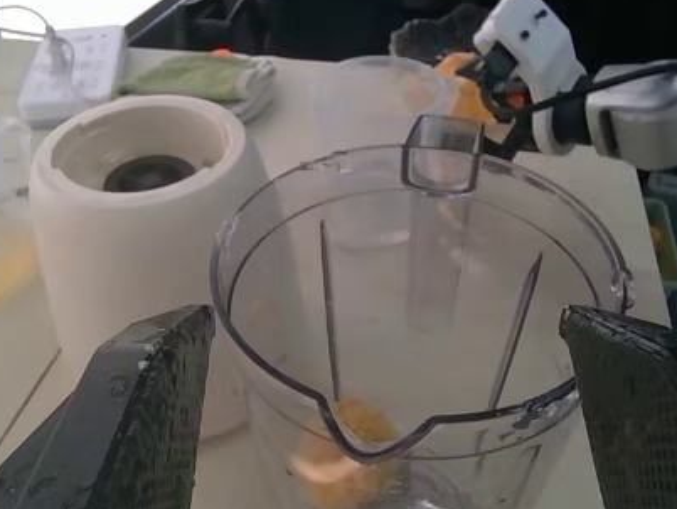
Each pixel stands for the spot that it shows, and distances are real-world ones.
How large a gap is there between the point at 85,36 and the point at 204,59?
149mm

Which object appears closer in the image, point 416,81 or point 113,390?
point 113,390

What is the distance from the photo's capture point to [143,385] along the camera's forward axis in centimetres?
6.8

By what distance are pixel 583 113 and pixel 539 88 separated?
0.03m

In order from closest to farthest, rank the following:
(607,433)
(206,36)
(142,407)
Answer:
1. (142,407)
2. (607,433)
3. (206,36)

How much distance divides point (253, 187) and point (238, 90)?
342 millimetres

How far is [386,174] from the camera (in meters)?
0.27

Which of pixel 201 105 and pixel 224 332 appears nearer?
pixel 224 332

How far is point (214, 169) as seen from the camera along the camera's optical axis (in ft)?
0.99

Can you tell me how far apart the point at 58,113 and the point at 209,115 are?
0.36 meters

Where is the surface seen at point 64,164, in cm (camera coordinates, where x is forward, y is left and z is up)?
(31.6, 13.1, 4.3)

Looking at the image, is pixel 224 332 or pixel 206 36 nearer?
pixel 224 332

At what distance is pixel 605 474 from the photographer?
0.290 ft

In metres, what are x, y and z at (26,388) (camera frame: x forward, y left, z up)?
(0.395, 0.190, -0.081)

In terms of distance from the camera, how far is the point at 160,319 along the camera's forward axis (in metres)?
0.09

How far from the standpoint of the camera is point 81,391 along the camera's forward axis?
6.8 centimetres

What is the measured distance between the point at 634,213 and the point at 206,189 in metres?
0.36

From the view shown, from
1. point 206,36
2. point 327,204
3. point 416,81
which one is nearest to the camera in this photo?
point 327,204

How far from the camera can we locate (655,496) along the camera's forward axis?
0.07 metres

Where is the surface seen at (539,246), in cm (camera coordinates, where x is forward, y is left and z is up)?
(24.5, -7.3, 0.3)

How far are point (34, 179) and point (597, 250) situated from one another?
240 millimetres

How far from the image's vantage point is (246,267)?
0.771ft

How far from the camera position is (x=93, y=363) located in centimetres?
7.3
